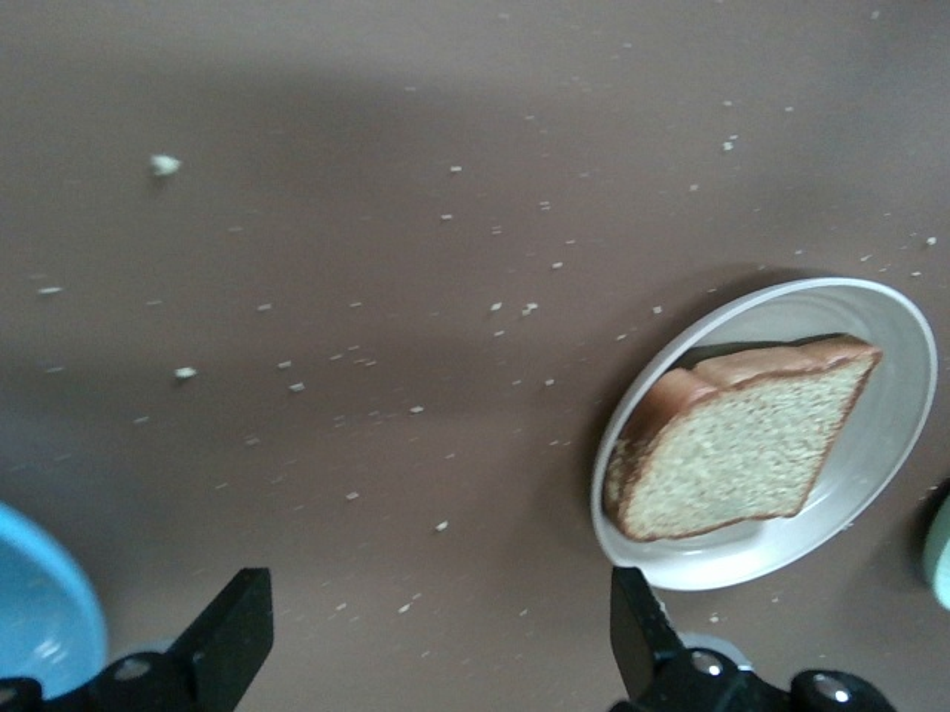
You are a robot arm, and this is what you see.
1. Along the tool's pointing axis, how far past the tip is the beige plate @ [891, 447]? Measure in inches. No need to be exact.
7 in
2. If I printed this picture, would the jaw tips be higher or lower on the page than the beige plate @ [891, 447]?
lower
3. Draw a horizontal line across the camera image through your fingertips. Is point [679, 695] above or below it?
below
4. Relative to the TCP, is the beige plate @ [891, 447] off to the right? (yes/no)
yes
